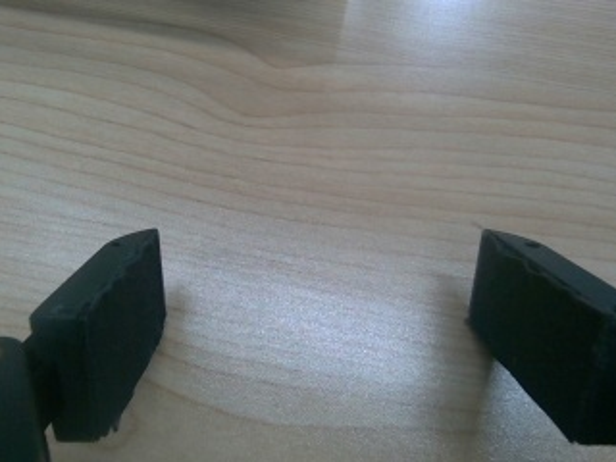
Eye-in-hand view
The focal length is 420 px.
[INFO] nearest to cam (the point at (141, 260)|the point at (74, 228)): The point at (141, 260).
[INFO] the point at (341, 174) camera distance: 5.0 inches.
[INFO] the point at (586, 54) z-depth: 6.2 inches.
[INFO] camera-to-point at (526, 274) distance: 3.0 inches.
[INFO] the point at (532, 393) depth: 3.0 inches.
